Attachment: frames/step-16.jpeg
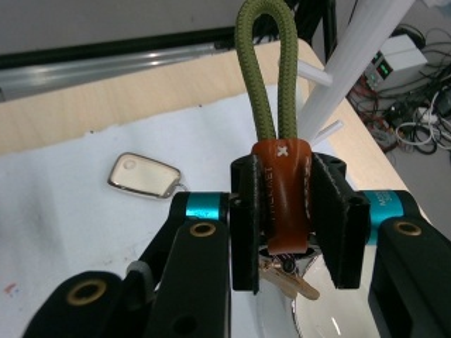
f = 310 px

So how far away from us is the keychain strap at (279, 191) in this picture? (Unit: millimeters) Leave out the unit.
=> 91
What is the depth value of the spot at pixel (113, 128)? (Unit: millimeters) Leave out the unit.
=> 359
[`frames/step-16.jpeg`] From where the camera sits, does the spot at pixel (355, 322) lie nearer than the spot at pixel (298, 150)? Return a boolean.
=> false
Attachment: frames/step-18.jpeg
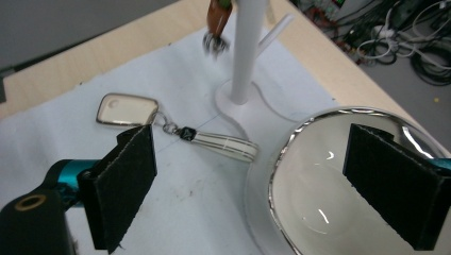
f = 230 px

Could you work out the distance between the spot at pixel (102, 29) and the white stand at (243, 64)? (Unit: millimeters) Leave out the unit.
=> 1200
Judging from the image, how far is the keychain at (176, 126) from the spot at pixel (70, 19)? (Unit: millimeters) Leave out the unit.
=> 1268
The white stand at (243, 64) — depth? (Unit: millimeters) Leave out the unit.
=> 212
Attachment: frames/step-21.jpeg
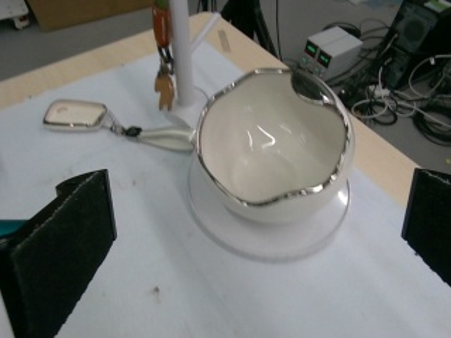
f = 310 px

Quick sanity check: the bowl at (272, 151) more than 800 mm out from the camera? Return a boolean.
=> false
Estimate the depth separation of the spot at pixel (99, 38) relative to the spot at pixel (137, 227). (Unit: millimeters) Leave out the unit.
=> 1289
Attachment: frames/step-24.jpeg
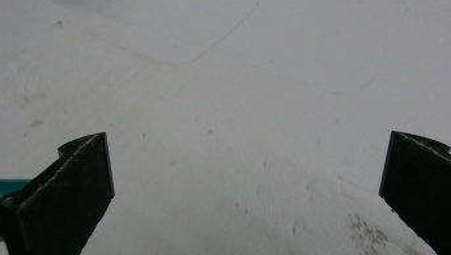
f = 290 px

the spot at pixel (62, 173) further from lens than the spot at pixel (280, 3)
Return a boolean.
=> false
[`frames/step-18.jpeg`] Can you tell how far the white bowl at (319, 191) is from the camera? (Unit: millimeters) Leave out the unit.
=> 234
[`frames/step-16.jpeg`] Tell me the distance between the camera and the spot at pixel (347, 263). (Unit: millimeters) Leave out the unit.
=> 74
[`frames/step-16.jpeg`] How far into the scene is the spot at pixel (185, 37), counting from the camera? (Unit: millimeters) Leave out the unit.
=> 1264
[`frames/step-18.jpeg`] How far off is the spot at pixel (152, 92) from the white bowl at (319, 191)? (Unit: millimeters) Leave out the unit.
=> 226
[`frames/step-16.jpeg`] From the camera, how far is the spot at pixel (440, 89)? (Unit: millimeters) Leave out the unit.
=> 1248
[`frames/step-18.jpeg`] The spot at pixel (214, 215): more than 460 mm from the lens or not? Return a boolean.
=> false
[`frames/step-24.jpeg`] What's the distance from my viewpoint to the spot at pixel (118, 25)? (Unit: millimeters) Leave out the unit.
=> 284
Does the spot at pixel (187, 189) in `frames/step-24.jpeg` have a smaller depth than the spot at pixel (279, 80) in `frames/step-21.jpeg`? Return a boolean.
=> true
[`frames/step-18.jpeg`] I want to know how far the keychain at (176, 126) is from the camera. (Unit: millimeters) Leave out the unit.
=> 274
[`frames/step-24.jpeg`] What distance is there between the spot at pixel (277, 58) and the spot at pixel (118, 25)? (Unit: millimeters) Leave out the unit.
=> 164
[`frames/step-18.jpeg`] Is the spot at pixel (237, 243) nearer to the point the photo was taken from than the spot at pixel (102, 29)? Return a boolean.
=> true
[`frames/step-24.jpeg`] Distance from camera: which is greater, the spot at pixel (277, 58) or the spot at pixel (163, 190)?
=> spot at pixel (277, 58)
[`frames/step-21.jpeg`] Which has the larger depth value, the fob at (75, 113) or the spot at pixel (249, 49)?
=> spot at pixel (249, 49)
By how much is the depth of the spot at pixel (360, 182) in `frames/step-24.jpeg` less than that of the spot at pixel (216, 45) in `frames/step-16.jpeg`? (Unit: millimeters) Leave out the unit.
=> 1135
